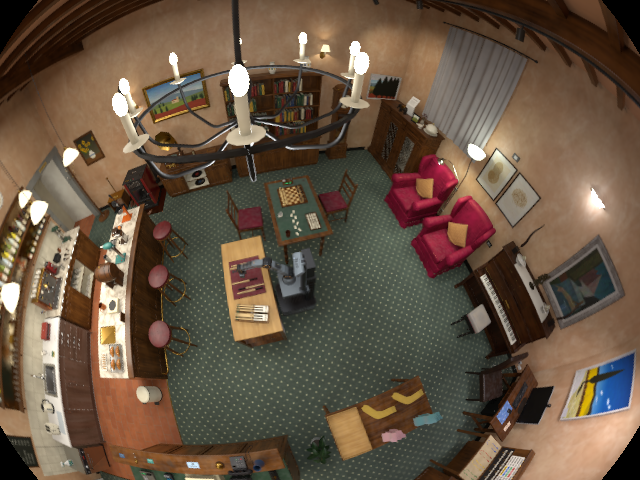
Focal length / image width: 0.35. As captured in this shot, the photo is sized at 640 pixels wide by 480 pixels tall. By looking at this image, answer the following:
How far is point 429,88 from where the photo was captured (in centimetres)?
335.7

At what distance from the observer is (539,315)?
1898 millimetres

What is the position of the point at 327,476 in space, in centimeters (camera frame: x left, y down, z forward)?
(-10.1, 318.2, 178.0)

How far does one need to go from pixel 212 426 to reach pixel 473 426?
4.002m

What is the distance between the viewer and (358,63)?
44.9 centimetres

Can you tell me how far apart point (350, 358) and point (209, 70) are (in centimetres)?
515.0

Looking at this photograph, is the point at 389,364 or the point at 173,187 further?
the point at 173,187

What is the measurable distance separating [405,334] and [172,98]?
5634mm

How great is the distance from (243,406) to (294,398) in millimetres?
717

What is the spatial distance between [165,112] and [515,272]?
6419 millimetres

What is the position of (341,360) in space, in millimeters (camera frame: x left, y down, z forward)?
(-298, 1672, 2777)

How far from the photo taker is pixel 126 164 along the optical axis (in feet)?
11.099

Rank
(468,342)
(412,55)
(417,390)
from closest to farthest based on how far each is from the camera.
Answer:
(417,390)
(468,342)
(412,55)

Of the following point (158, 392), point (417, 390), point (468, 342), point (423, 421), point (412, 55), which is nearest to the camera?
point (423, 421)

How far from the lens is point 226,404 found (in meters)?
2.271

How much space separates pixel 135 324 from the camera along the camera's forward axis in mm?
2040

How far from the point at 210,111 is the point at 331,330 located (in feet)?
14.397

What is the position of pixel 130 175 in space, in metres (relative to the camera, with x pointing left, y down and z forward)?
(3.958, -1.347, 3.334)

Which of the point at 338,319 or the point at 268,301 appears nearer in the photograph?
the point at 268,301

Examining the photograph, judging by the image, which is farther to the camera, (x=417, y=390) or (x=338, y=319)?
(x=338, y=319)

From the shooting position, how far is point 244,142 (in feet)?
1.336

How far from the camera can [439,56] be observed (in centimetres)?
273.8

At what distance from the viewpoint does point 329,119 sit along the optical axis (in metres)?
4.452
